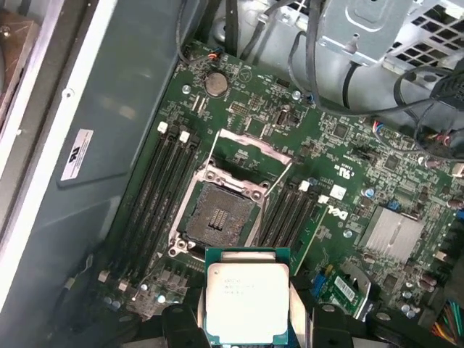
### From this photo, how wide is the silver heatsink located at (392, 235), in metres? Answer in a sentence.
The real-world width of the silver heatsink located at (392, 235) is close to 0.047 metres.

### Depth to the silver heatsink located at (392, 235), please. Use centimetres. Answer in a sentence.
The depth of the silver heatsink located at (392, 235) is 27.0 centimetres.

